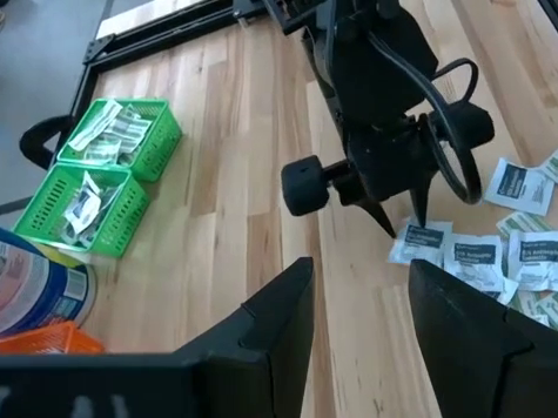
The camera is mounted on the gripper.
Q: The orange bin near 58,338 — how much sideways and how much up or down to line up?
A: left 30.6 centimetres / down 20.7 centimetres
Q: How far does the square white packet near 538,248 sit from the gripper fingertips?
A: about 28.6 centimetres
Q: How much approach distance remains between the fingertips and the orange bin near 58,338?
A: about 23.6 centimetres
